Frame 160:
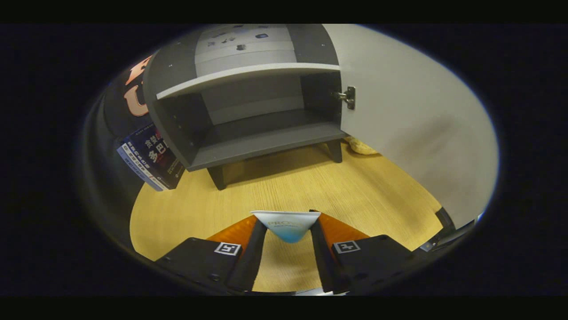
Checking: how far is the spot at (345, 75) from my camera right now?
about 10.5 in
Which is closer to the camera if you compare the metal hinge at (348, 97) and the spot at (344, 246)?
the spot at (344, 246)
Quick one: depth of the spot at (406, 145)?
about 8.0 in
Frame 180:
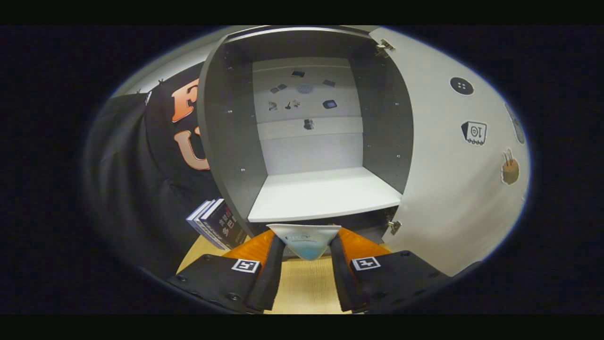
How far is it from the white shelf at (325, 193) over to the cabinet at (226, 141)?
about 11.5 in
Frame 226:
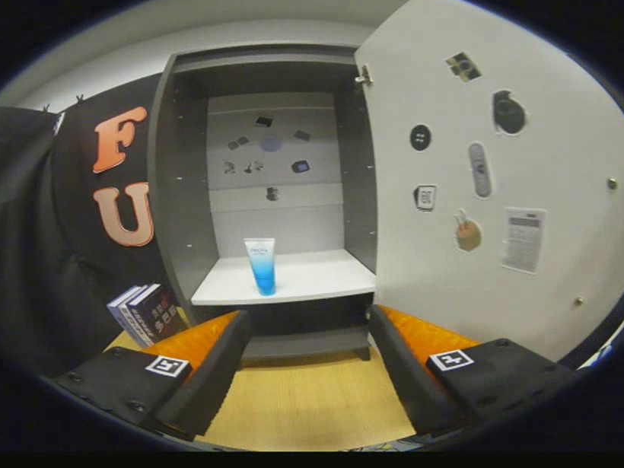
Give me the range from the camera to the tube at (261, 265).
about 16.9 in
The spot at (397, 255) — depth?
about 16.3 in
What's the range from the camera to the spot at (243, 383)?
about 20.7 in
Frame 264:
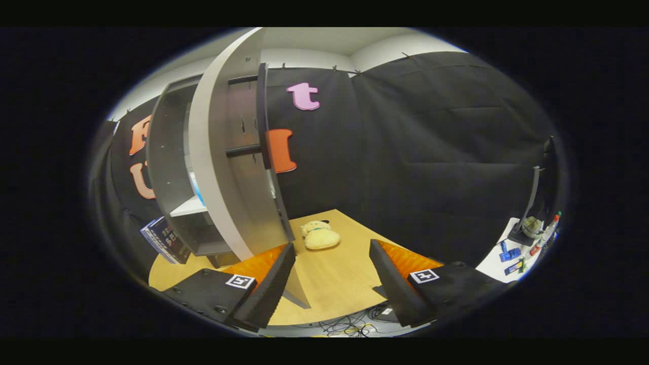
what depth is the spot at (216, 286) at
about 2.4 in
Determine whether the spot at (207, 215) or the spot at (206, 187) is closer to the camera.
the spot at (206, 187)
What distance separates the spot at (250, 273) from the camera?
about 3.6 in
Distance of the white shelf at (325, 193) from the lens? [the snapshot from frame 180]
about 16.6 in
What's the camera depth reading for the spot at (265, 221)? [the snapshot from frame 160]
about 5.1 in
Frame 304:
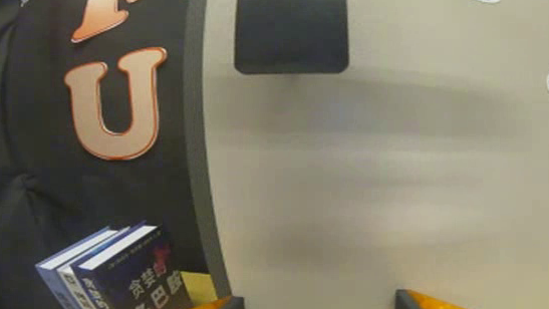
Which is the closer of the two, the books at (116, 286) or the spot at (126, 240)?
the books at (116, 286)
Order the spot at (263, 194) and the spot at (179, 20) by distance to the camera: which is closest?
the spot at (263, 194)
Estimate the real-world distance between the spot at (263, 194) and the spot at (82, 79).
about 29.3 in
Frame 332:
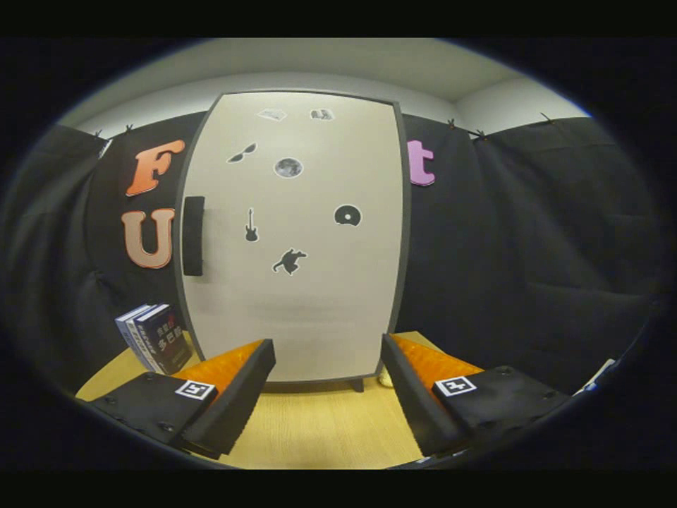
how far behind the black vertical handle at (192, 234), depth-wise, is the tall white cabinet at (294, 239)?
about 2.6 in
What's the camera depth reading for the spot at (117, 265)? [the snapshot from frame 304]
about 13.0 in
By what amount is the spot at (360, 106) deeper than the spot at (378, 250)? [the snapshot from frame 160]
about 8.7 in
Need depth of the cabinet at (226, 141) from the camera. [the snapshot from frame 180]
about 11.2 in
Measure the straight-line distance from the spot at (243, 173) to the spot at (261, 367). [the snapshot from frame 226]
about 25.2 in
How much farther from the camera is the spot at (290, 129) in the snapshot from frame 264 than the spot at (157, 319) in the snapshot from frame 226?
16.6 in
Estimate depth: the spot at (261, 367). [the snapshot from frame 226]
about 23.4 in
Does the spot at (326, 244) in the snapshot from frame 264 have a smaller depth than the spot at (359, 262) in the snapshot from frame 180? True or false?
false
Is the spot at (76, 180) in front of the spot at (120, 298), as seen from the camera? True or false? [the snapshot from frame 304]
false
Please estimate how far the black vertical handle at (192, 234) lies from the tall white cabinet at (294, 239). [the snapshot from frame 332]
about 6.1 in
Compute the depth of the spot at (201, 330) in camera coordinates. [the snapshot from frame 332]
about 13.1 in
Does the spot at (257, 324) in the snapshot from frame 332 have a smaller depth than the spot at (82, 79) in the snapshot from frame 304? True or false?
true
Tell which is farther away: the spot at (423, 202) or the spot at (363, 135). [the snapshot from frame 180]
the spot at (363, 135)
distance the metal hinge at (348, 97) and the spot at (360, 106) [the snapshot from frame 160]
about 1.8 in
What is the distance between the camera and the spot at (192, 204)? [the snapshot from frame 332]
about 11.0 in
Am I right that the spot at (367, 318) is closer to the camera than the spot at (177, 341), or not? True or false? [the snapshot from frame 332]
true
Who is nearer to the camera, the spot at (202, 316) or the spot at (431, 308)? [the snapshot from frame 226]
the spot at (431, 308)
